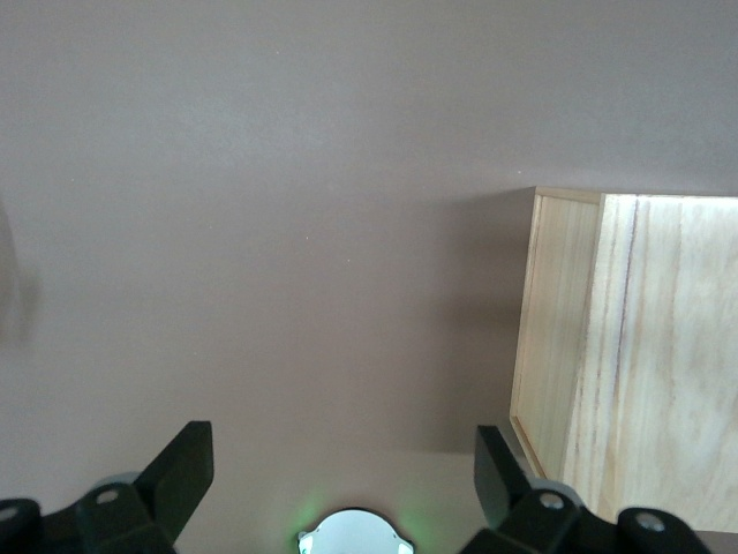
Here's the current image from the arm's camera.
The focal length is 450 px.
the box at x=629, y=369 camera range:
0.427 m
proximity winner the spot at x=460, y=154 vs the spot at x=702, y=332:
the spot at x=702, y=332
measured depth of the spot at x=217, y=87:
0.594 m
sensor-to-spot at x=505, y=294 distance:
0.636 m
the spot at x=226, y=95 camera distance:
0.595 m
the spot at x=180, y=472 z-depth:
0.124 m
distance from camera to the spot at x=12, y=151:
0.631 m
